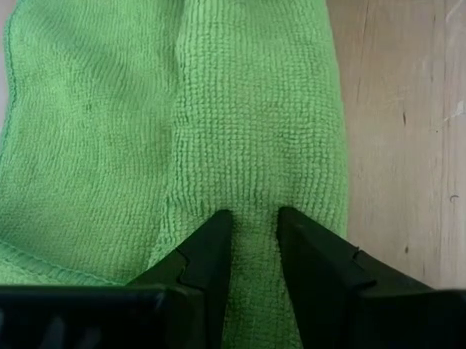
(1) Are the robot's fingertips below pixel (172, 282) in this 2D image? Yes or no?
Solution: No.
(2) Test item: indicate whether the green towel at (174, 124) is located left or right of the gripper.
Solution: Should be left.
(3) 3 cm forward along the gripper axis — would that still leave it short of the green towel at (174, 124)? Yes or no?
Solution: no
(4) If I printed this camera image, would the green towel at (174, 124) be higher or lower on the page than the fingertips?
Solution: In the camera image, the green towel at (174, 124) appears higher than the fingertips.
